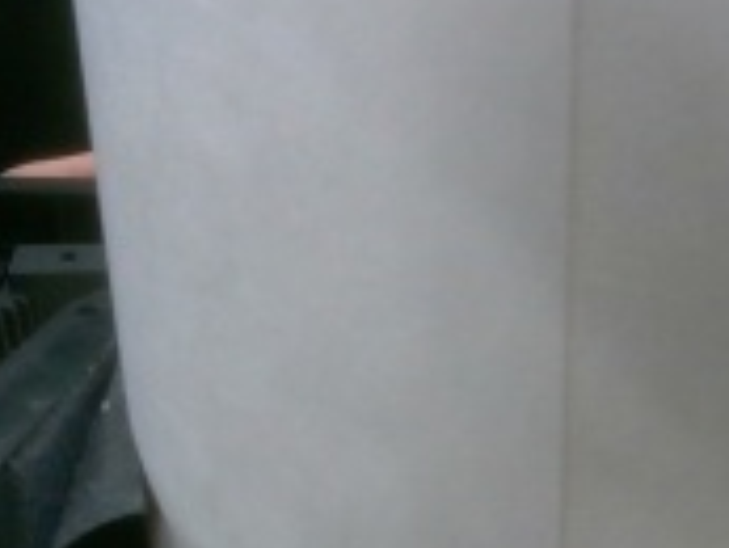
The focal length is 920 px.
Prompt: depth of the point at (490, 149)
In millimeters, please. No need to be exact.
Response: 47 millimetres

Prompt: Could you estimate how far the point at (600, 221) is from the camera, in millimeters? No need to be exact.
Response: 47 millimetres

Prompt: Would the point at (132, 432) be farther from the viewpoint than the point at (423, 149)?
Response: yes

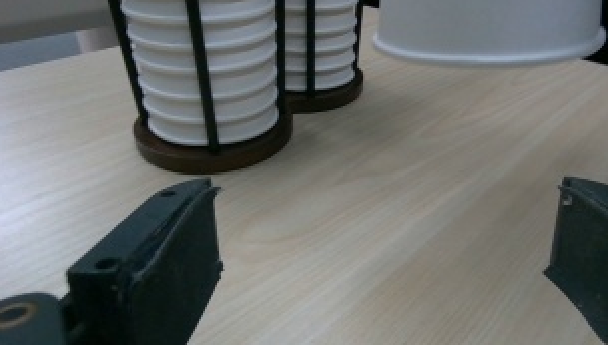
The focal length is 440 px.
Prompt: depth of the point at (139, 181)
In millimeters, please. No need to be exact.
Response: 272 millimetres

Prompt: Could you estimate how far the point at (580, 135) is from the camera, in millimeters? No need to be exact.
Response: 311 millimetres

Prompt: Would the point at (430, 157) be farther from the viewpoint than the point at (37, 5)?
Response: no

